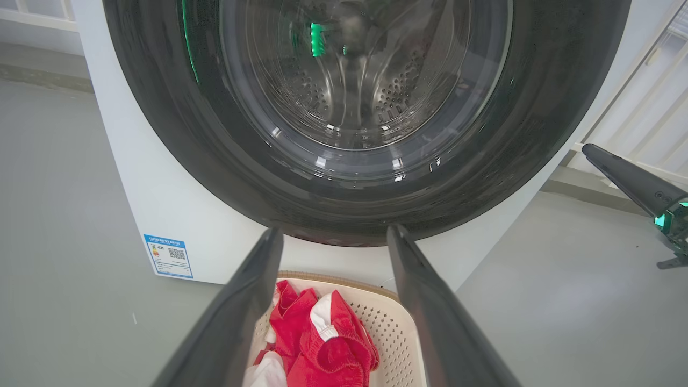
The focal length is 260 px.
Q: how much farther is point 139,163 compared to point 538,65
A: 7.4 cm
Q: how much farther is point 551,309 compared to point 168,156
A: 40.9 cm
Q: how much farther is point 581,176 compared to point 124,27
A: 112.5 cm
